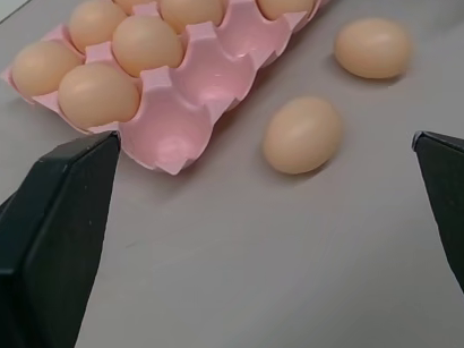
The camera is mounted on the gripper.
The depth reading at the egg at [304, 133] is 22 centimetres.
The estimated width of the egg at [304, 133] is 5 centimetres.
